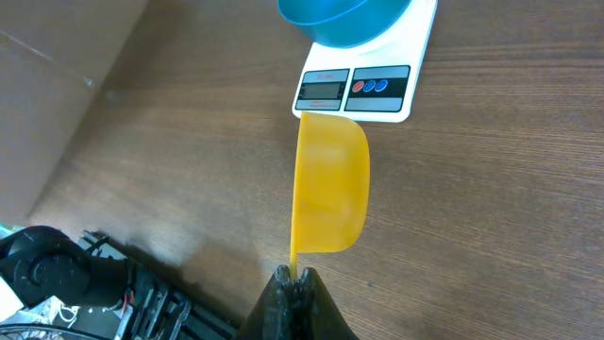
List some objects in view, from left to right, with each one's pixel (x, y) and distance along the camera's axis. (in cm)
1. blue bowl: [341, 24]; 30.8 cm
2. white digital kitchen scale: [377, 79]; 34.9 cm

